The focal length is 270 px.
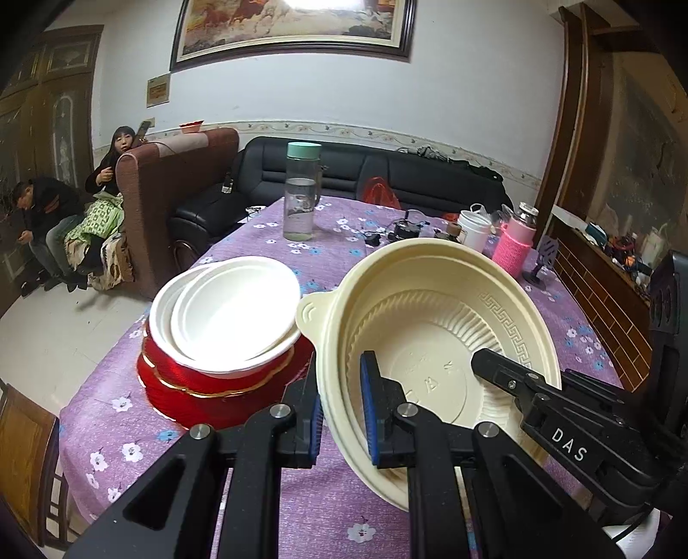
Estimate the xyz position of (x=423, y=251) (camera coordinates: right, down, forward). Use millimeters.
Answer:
(45, -21, 144)

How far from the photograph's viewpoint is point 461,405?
0.474 ft

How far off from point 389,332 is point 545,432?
0.337 ft

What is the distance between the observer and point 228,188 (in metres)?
1.477

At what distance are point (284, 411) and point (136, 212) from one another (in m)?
1.424

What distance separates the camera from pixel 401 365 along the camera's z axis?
0.150m

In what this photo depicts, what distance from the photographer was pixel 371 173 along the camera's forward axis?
1483 mm

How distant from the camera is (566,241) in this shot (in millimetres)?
1075

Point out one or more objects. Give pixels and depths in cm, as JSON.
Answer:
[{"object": "purple flowered tablecloth", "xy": [308, 509], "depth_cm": 16.7}, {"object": "black sofa", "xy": [387, 172], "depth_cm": 148.7}, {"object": "cream plastic bowl", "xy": [430, 310], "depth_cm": 16.3}]

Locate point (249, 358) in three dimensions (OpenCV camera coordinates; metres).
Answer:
(-0.073, 0.053, 0.189)

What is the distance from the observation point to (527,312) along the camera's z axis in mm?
143

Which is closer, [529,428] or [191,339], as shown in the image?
[529,428]

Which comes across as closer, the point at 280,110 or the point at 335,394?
the point at 335,394

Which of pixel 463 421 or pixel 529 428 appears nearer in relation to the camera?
pixel 529 428

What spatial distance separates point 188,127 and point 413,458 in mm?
1766

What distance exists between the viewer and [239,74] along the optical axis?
135.9 centimetres

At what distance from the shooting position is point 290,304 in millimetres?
241

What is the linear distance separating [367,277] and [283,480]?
0.193m
